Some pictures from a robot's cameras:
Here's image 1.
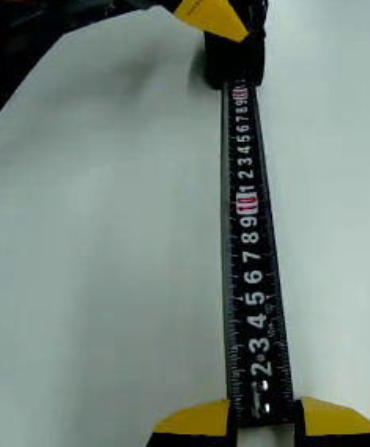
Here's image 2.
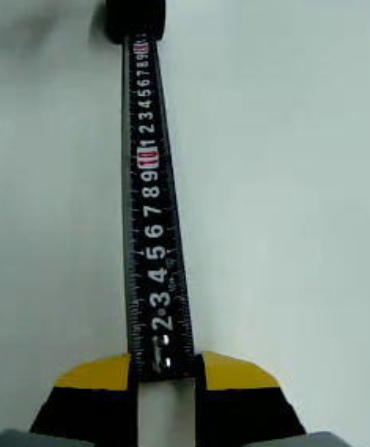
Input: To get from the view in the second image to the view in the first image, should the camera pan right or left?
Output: Left.
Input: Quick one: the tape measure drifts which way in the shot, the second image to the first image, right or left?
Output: Right.
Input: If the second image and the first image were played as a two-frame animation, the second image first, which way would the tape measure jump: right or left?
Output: Right.
